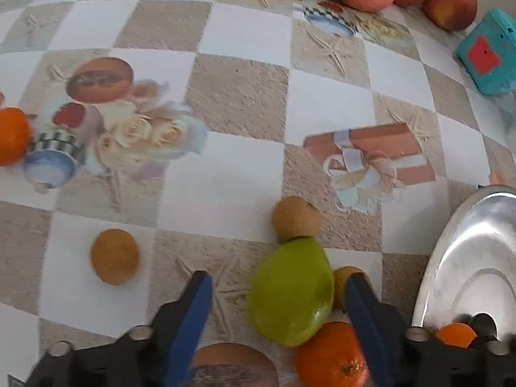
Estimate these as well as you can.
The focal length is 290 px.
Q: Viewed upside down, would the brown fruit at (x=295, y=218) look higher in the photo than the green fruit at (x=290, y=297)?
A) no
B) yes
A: A) no
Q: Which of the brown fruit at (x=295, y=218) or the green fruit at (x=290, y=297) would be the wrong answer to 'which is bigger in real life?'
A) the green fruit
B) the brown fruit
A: B) the brown fruit
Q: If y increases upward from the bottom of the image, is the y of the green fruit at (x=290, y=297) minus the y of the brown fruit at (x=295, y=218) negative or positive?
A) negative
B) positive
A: A) negative
